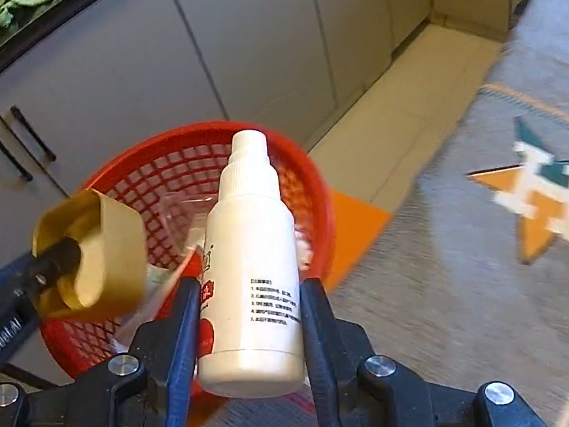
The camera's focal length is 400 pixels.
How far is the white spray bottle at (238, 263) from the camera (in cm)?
11.7
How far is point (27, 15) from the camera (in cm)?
56.7
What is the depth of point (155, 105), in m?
0.780
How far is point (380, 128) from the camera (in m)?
1.242
